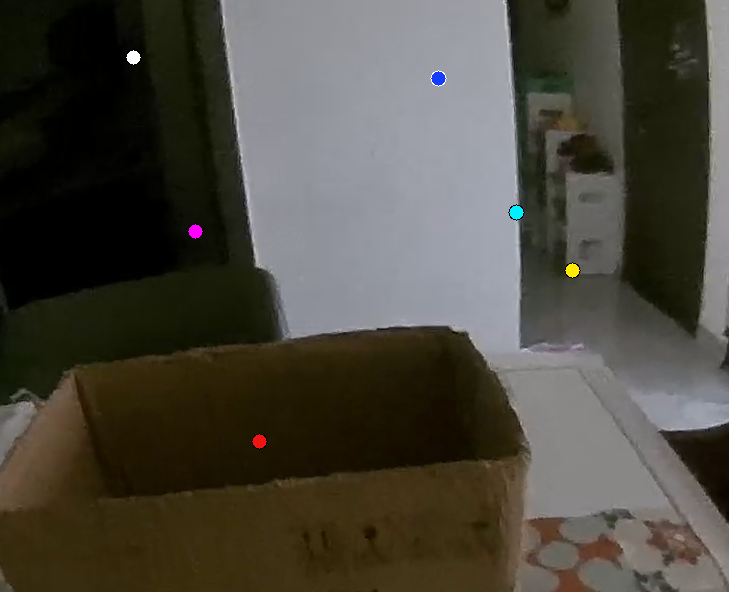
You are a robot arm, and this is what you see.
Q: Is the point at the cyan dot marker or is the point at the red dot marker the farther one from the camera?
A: The point at the cyan dot marker.
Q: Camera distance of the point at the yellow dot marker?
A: Around 351 cm.
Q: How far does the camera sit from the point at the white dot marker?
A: Around 145 cm.
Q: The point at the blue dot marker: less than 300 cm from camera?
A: Yes.
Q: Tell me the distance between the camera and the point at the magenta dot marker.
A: Around 155 cm.
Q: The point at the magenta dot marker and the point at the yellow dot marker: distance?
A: Around 251 cm.
